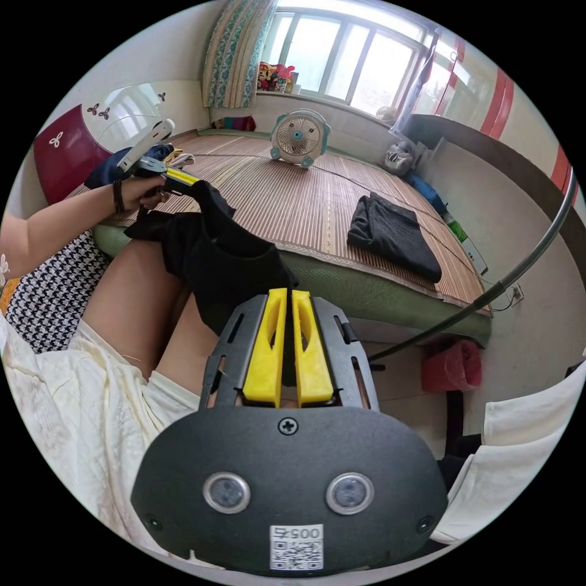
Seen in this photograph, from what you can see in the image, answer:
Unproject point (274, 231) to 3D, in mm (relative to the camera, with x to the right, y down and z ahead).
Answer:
(-70, -221, 556)

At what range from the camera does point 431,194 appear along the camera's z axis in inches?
50.33

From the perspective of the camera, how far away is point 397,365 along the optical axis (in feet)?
3.568

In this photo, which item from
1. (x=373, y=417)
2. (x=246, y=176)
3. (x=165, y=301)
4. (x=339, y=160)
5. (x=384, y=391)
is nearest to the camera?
(x=373, y=417)

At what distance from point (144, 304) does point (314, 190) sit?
33.85 inches

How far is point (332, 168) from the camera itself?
1.096m

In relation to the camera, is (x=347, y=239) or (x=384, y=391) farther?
(x=384, y=391)

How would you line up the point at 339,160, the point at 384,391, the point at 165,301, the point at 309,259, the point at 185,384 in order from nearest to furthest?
the point at 185,384, the point at 165,301, the point at 309,259, the point at 384,391, the point at 339,160

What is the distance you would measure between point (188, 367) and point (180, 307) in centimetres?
20.1

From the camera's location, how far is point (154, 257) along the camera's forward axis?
0.328 m

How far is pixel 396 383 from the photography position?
101.1 cm

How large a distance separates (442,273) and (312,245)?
0.688 meters

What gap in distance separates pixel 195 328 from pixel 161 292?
0.457 feet

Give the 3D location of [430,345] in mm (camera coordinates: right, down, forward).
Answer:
(1201, 440, 1205)

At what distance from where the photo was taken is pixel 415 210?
101.7cm

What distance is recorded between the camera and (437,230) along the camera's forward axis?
0.930 meters

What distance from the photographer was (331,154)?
1.457 m

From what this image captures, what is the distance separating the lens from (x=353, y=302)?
22.23 inches

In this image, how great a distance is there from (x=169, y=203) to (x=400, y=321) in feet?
3.505

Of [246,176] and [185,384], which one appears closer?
[185,384]

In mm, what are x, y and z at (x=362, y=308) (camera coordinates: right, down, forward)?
(236, 45, 576)

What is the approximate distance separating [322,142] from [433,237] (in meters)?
0.925

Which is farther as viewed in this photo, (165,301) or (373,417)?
(165,301)
